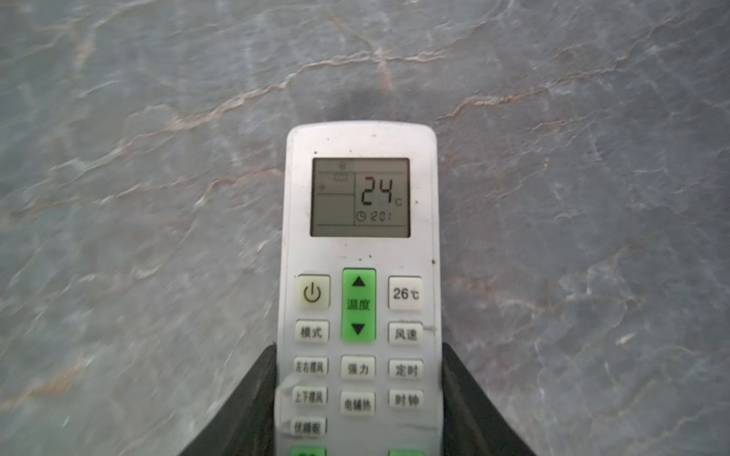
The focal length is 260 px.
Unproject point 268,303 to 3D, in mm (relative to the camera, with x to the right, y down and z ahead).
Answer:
(-42, 38, 121)

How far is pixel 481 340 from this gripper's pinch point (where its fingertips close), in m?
0.06

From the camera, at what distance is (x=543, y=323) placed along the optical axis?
0.11 metres

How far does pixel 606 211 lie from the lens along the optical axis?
0.361 feet

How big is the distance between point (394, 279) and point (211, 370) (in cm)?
10.1

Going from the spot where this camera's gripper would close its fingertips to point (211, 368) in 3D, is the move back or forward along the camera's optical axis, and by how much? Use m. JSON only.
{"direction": "forward", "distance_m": 0.026}

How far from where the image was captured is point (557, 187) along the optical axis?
0.11 metres

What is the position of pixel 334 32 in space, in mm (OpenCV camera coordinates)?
(-12, -88, 129)

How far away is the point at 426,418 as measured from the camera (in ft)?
0.26

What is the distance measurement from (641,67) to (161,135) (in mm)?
231

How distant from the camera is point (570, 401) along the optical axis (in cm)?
10.5

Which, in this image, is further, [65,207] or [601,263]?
[65,207]

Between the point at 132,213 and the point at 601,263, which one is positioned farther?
the point at 132,213

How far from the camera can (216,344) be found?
0.398 ft

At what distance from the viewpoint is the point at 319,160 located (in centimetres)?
9.2

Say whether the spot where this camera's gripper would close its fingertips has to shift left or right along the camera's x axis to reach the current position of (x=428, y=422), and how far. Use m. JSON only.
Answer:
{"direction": "right", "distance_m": 0.023}

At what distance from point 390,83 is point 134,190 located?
14.0cm

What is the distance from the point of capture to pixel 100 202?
0.439ft

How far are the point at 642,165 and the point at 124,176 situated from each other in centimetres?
24.6

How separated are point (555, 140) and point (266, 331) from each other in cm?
15.5

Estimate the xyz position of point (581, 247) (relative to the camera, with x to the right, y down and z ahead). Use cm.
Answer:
(9.6, 1.2, 11.0)

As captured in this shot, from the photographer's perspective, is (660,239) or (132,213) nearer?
(660,239)

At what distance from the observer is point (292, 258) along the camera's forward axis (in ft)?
0.29

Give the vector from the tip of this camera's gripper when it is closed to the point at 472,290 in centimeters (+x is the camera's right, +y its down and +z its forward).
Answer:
(5.1, -2.1, 1.8)

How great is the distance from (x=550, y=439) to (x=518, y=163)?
0.356ft
